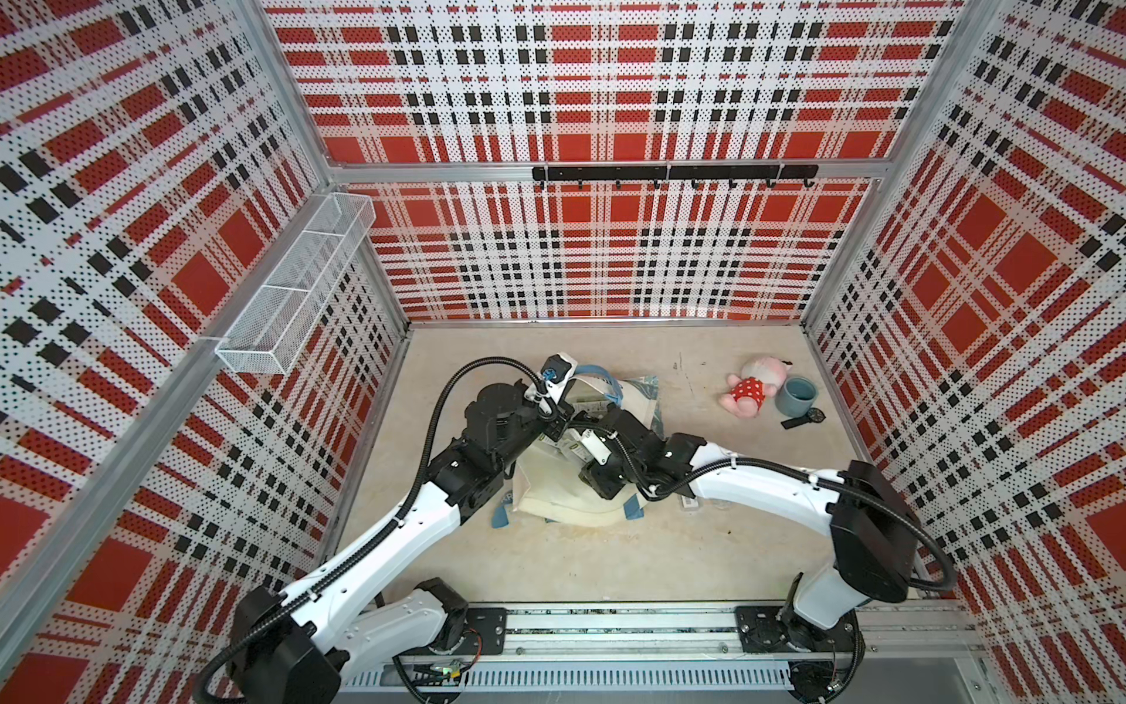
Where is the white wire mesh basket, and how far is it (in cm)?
(335, 236), 79.2 cm
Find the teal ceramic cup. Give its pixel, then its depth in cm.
(799, 393), 103.3 cm
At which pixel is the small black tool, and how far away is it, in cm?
(814, 414), 103.2 cm
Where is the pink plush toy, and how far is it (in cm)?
(757, 381), 101.8 cm
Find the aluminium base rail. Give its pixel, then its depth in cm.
(544, 653), 73.7 cm
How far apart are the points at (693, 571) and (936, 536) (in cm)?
47.6
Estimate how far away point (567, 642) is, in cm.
74.3
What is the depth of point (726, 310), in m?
1.262
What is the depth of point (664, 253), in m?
1.124
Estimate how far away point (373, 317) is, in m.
1.145
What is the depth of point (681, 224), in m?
1.051
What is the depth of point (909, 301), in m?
0.892
